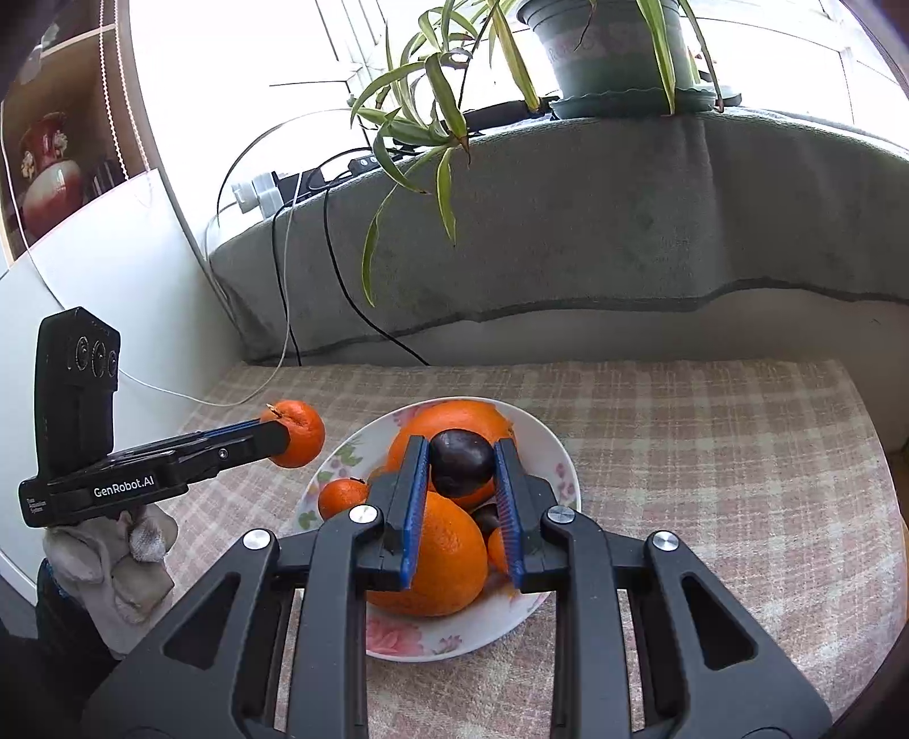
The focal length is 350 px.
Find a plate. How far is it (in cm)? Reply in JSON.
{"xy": [392, 637], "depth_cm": 12.9}
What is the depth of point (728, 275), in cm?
21.0
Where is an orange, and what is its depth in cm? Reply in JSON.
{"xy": [453, 568], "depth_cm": 12.5}
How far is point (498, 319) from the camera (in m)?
0.335
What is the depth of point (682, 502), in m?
0.162
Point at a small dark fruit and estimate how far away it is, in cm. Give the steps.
Location: (462, 460)
Opposite edges: (458, 428), (465, 495)
Size in pixels = √((465 − 458)² + (495 − 428)²) = 67 px
Actual size ≈ 2.3 cm
Distance = focal length × actual size ÷ size in pixels = 350 × 2.3 ÷ 67 = 12.0 cm
